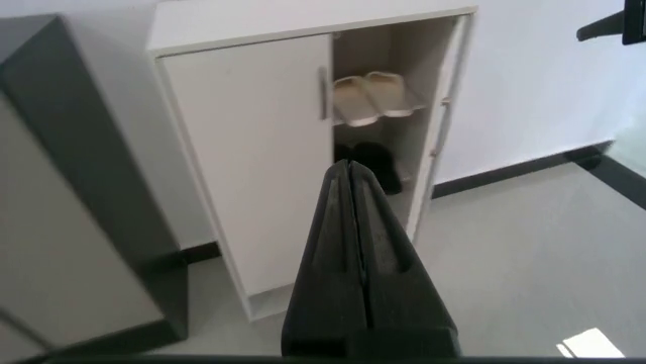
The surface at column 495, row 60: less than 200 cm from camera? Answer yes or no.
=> Yes.
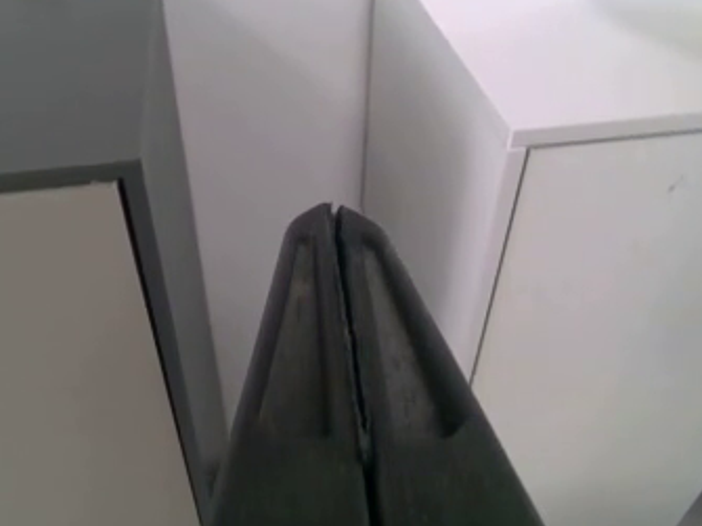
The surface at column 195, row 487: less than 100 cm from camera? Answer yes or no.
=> Yes.
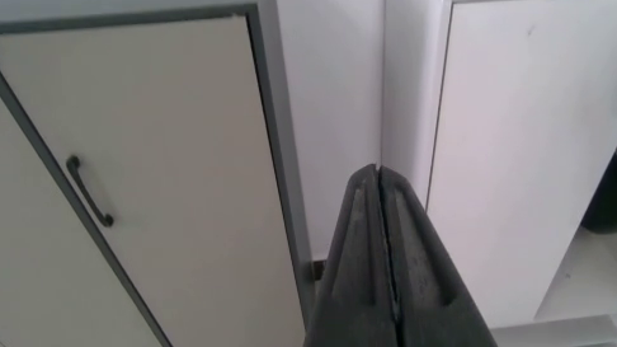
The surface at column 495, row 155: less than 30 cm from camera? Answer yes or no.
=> No.
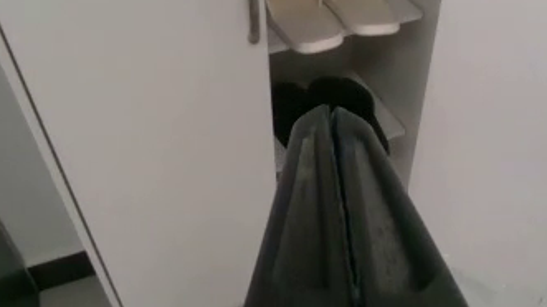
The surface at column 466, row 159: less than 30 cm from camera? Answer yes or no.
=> No.
